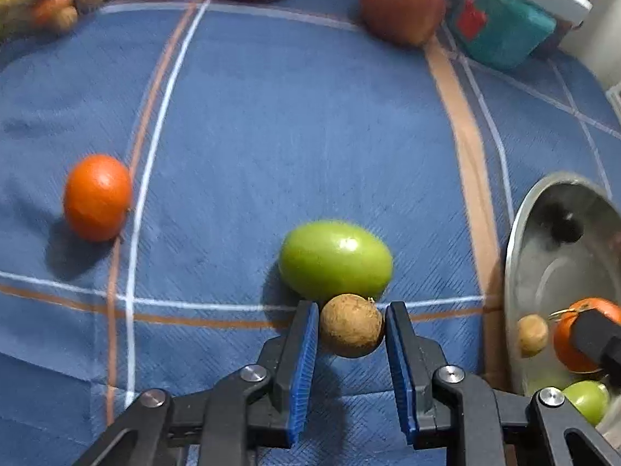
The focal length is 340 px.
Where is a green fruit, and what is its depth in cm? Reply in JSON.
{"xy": [328, 260], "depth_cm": 13.6}
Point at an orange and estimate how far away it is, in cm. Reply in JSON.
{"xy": [97, 200], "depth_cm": 11.2}
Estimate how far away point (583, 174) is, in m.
0.289
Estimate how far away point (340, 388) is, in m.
0.145
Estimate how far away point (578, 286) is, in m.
0.226
